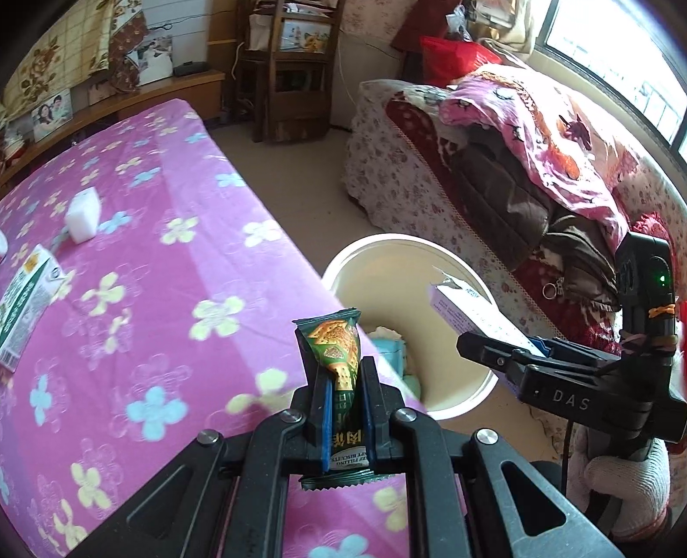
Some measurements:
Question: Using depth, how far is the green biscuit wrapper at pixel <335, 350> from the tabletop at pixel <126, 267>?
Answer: approx. 20.6 cm

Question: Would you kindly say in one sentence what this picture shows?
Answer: The picture shows two black grippers holding a packet and a box near a cream bin, in a room with a flower-patterned table and a cluttered sofa.

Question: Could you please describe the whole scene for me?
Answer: A black gripper holds a green and gold snack packet in front of a table covered with a purple floral cloth, while another gripper marked DAS, held by a gloved hand, grips a small white box over a cream round bin. A few white items sit at the left of the table. Behind them are a sofa with a floral cover piled with clothes and fabric, a wooden chair and a bright window.

